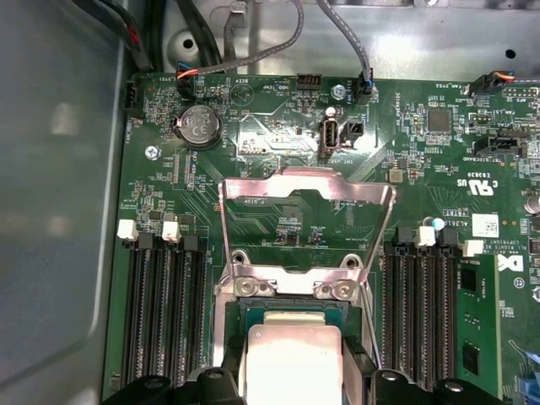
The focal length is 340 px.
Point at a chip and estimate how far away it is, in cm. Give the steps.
Position in the image: (437, 117)
Edge pixels: (439, 110), (439, 132)
Span in pixels = 132 - 110 = 22 px
Real span ≈ 1.2 cm
Depth = focal length · real span / span in pixels = 340 · 1.2 / 22 = 18.5 cm
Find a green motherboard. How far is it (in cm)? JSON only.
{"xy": [415, 138], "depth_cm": 17.1}
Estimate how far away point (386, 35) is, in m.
0.191
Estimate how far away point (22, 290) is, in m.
0.110
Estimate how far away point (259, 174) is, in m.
0.170
